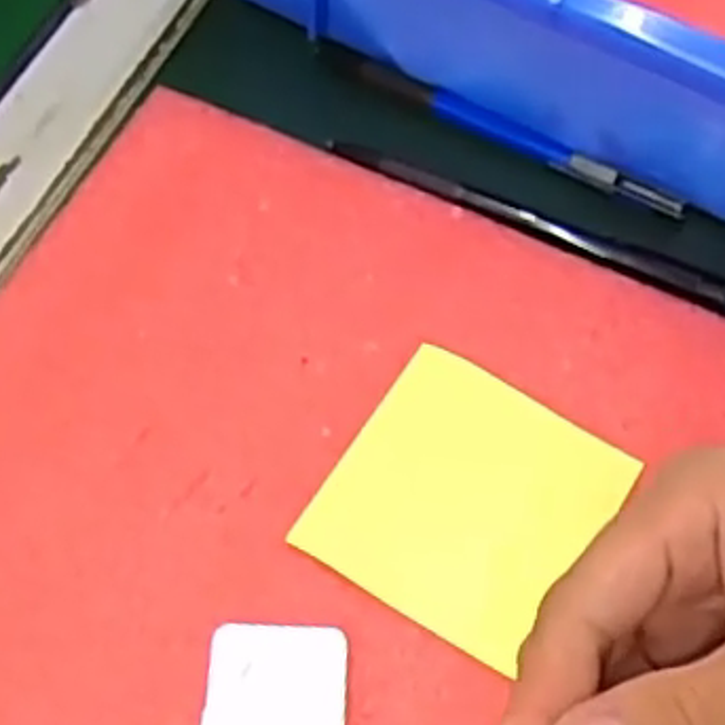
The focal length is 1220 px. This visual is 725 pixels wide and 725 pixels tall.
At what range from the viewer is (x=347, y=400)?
0.365 m

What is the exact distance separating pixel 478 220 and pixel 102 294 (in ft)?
0.403

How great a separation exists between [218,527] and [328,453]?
0.126ft

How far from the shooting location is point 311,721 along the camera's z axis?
0.305 meters

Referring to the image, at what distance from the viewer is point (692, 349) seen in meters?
0.375

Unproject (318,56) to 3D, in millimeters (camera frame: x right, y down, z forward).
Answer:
(-16, -109, 435)

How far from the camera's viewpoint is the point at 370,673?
0.326 metres

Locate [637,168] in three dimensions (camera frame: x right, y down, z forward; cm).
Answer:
(9.2, -6.5, 40.5)

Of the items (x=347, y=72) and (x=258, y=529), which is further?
(x=347, y=72)

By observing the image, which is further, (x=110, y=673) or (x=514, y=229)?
(x=514, y=229)

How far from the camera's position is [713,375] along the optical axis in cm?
37.2

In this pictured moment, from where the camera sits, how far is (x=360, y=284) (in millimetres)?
387

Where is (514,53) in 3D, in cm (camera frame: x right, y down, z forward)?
(4.8, -9.7, 38.4)

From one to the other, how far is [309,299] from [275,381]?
31mm

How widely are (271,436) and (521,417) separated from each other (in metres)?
0.075

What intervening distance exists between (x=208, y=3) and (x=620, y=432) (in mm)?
223

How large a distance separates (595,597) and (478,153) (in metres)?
0.191

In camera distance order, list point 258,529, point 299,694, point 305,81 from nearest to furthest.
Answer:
point 299,694 → point 258,529 → point 305,81

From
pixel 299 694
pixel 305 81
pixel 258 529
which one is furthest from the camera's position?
pixel 305 81

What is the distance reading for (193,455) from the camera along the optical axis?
0.357 meters

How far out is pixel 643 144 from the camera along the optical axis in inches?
15.61

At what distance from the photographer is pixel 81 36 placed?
1.452 ft

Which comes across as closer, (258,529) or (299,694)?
(299,694)
